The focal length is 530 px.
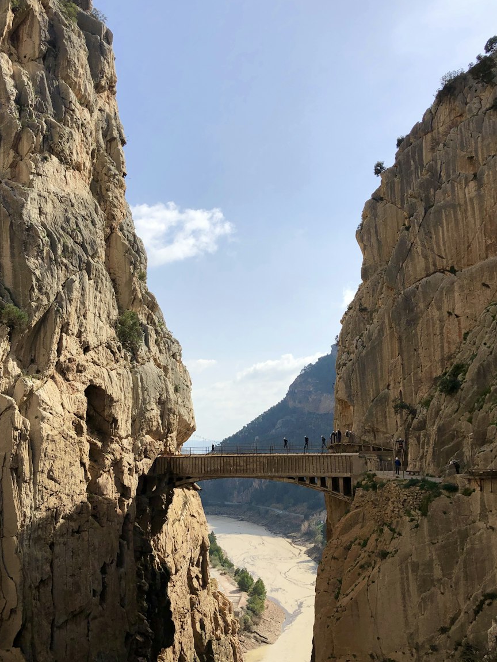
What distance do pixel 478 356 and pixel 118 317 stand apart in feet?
62.4

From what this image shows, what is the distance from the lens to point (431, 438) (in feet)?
85.4

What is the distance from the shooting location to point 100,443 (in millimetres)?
26353

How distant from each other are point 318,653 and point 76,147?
2668cm

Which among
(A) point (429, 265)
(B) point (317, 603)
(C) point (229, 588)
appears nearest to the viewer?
(B) point (317, 603)

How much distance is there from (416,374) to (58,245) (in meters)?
21.1

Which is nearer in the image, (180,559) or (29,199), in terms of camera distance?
(29,199)

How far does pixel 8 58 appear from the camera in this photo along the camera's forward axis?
2646cm

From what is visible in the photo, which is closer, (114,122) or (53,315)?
(53,315)

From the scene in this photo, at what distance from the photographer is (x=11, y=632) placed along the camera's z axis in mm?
19968

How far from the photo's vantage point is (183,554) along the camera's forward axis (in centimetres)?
3452

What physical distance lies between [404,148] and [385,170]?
1.99m

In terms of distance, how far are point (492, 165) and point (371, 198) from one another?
1167cm

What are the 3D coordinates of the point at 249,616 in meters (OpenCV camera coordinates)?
(0.09, 32.53, 59.91)

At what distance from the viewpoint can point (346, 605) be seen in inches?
788

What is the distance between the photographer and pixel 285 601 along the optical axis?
73603 millimetres

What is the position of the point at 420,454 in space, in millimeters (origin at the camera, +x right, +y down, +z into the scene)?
(9114, 6562, 28172)

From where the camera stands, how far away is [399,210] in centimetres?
3764

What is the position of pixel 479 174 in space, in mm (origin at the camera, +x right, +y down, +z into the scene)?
(13418, -9096, 31200)

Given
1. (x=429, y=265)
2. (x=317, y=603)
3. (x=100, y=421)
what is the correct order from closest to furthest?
(x=317, y=603) < (x=100, y=421) < (x=429, y=265)

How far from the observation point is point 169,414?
32843mm

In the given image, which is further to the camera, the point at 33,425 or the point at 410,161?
the point at 410,161

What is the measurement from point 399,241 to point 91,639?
29199 millimetres
